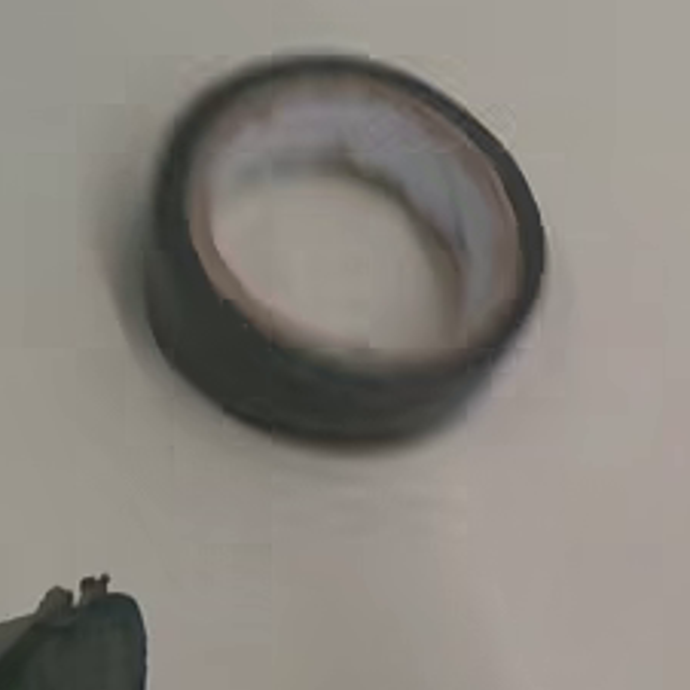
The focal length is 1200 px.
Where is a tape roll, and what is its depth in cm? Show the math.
Pixel: (288, 114)
Endpoints: (155, 219), (540, 283)
Size in the image = sqrt((540 - 155)**2 + (283 - 219)**2) = 390 px
Physical size ~ 5.0 cm
Distance = focal length * physical size / size in the image = 1200 * 5.0 / 390 = 15.4 cm
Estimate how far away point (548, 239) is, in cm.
18.0
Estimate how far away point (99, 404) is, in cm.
14.5
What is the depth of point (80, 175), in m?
0.157
